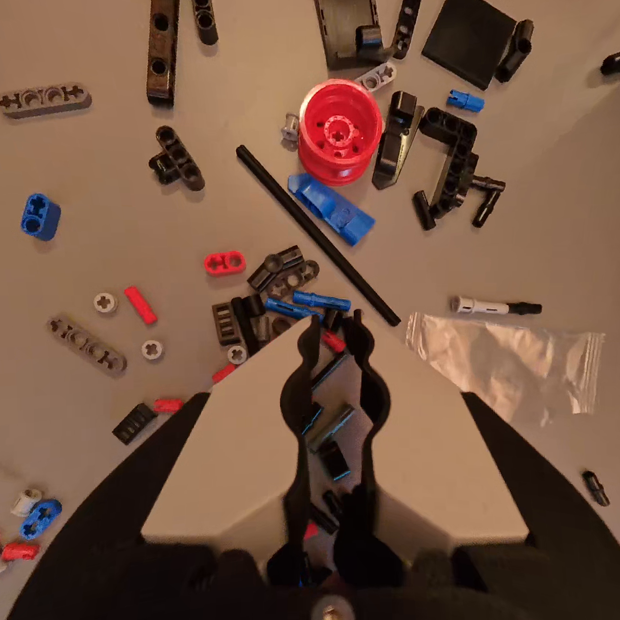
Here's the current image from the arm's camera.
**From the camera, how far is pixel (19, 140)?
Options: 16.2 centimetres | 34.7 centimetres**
16.2 centimetres

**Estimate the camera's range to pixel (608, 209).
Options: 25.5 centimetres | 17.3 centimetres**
17.3 centimetres

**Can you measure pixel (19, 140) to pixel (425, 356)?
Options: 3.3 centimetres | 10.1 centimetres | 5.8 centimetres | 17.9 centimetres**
17.9 centimetres

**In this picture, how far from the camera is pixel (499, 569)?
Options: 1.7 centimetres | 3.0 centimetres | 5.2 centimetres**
5.2 centimetres

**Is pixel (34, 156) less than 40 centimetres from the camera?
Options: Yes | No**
Yes

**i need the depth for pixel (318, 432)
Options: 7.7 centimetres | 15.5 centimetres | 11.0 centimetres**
15.5 centimetres

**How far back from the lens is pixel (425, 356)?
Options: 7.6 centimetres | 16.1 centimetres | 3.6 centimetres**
16.1 centimetres

